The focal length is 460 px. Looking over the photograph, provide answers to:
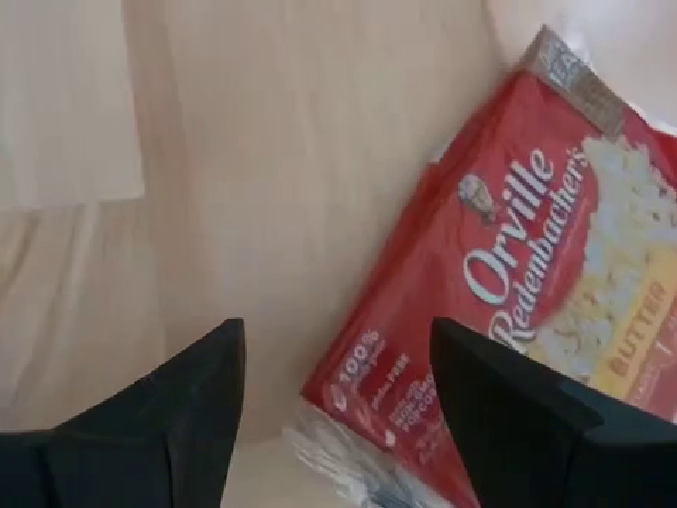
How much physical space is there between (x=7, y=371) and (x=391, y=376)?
0.350ft

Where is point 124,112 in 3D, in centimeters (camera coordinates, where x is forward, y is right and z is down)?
(14.0, -6.8, -4.5)

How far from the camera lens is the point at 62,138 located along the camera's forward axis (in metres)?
0.13

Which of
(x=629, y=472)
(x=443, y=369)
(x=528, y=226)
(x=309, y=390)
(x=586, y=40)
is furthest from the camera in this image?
(x=586, y=40)

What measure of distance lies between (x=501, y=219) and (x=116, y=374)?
12.6 cm

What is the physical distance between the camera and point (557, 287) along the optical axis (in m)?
0.15

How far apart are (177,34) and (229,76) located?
0.02 m

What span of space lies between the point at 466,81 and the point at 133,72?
0.391ft

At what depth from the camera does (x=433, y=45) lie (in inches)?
6.90

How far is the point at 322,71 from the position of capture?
6.33 inches

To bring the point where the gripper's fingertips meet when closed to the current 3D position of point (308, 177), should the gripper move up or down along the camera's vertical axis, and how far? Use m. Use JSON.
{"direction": "up", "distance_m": 0.045}

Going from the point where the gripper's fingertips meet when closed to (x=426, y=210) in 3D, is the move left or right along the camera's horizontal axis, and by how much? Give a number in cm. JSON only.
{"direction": "right", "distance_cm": 2.6}

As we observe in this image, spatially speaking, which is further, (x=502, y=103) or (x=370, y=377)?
(x=502, y=103)

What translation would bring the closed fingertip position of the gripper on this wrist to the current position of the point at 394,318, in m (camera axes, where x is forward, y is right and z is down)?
(0.023, 0.014, -0.001)

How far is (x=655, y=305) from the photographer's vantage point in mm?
162

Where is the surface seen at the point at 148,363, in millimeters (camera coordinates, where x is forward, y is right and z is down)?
(128, -55, 32)

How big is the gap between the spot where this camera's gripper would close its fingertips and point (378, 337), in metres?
0.02

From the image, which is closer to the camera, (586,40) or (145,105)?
(145,105)

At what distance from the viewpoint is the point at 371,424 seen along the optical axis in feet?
0.41

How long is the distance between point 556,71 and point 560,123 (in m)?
0.02

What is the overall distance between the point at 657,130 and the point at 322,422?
0.529 feet

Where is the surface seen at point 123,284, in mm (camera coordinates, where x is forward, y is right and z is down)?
(130, -64, 9)

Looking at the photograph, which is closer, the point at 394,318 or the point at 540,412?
the point at 540,412

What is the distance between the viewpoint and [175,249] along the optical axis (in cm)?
13.6

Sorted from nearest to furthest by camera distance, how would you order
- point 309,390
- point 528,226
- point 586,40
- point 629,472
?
point 629,472
point 309,390
point 528,226
point 586,40

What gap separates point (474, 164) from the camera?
15.1 centimetres

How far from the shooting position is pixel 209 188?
14.2cm
